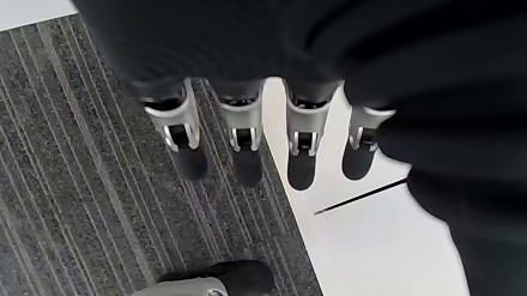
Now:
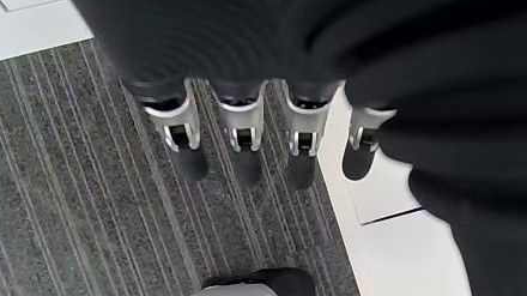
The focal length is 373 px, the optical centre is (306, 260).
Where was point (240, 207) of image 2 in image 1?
[192, 200]
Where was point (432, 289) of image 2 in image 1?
[382, 273]
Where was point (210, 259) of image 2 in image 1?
[164, 254]
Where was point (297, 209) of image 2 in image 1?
[252, 200]
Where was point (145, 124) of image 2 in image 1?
[86, 115]
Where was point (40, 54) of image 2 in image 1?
out of view
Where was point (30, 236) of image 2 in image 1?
out of view
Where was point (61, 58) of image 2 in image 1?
out of view
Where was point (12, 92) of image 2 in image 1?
out of view
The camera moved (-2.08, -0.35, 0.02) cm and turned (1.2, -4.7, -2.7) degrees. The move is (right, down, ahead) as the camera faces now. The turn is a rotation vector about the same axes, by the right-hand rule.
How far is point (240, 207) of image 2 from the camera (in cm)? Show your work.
Same point in image 1: (192, 200)
Lens distortion: small
Without the rotation = (192, 200) rotated by (-1.2, 4.7, 2.7) degrees = (228, 205)
Parallax in x = 228 - 240 = -12 px
Pixels from centre = 228 - 306 = -78 px
Depth = (focal length * move right - pixels from centre * move ahead) / parallax = (373 * (-2.08) - (-78) * 0.02) / (-12) = (-775.84 - (-1.56)) / (-12) = -774.28 / (-12) = 64.5 cm
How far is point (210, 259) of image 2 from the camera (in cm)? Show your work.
Same point in image 1: (164, 254)
Lens distortion: small
Without the rotation = (164, 254) rotated by (-1.2, 4.7, 2.7) degrees = (198, 256)
Parallax in x = 198 - 210 = -12 px
Pixels from centre = 198 - 306 = -108 px
Depth = (focal length * move right - pixels from centre * move ahead) / parallax = (373 * (-2.08) - (-108) * 0.02) / (-12) = (-775.84 - (-2.16)) / (-12) = -773.68 / (-12) = 64.5 cm
